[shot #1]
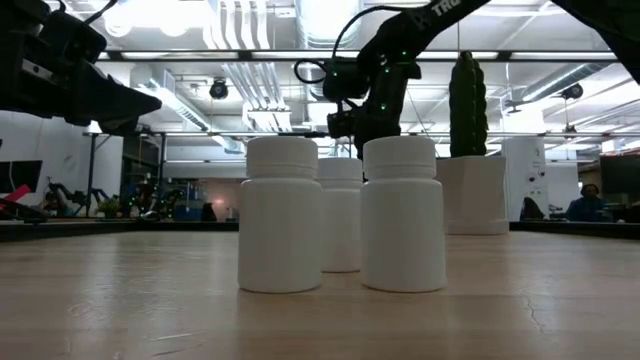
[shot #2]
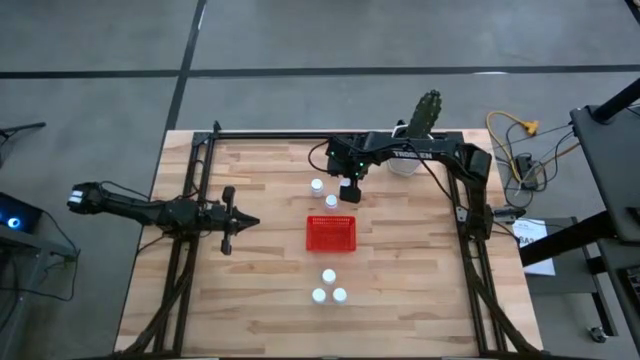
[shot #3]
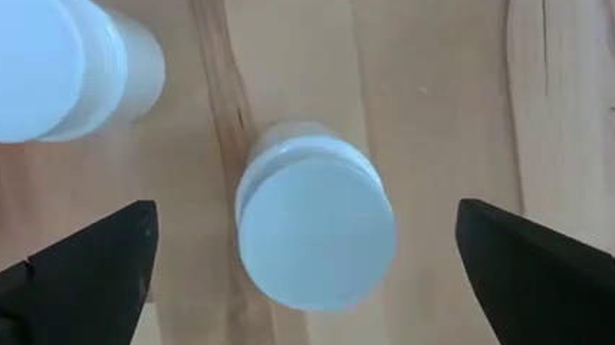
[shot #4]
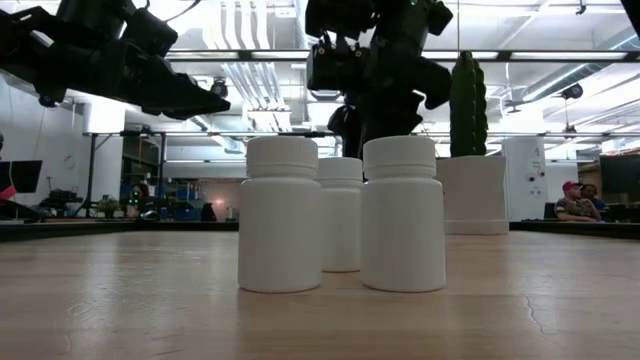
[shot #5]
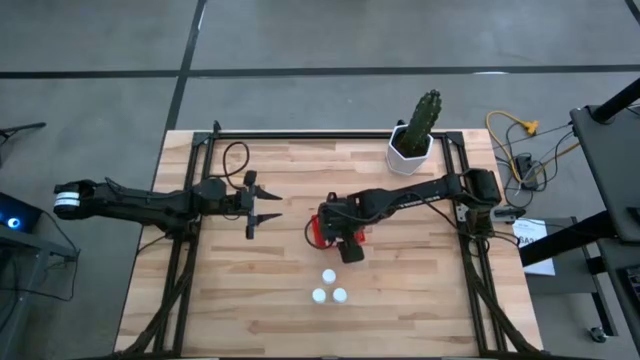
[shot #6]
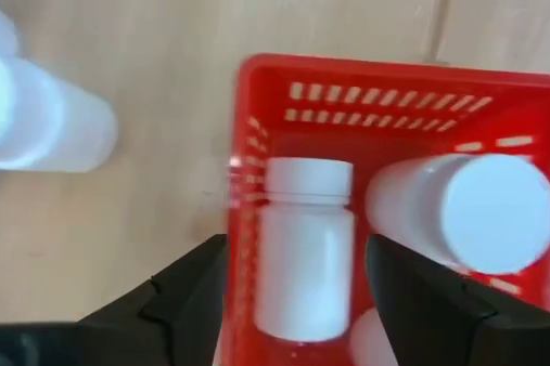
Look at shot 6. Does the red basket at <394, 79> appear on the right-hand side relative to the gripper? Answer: Yes
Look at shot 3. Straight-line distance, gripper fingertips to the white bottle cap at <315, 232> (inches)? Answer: About 0.2 in
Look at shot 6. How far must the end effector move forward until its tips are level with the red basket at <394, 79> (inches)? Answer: About 1.0 in
